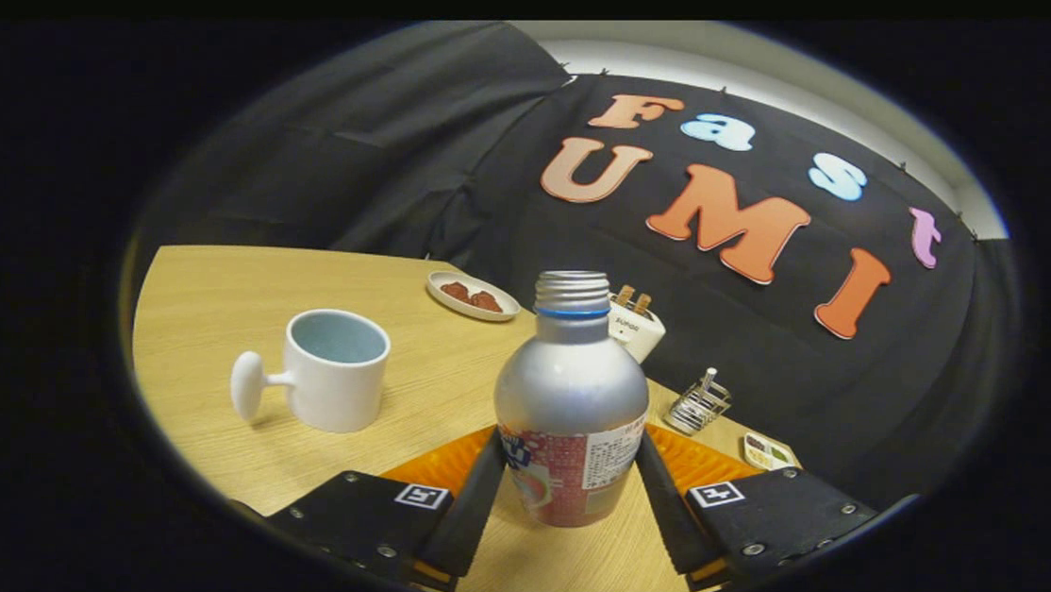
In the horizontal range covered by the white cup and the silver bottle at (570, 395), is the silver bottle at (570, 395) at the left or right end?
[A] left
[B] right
B
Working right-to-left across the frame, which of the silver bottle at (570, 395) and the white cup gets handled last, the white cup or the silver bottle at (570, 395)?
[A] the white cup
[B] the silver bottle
A
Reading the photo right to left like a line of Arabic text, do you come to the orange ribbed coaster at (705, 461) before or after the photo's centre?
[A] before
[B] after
A
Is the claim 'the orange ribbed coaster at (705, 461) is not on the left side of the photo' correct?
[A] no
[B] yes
B
